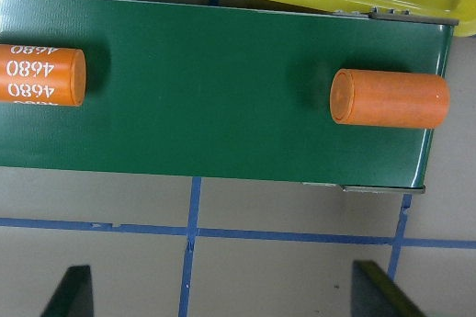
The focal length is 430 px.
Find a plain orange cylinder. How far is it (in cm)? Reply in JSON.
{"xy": [368, 97], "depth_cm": 34.0}
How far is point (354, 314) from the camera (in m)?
0.144
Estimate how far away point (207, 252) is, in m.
0.481
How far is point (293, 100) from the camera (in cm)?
37.3
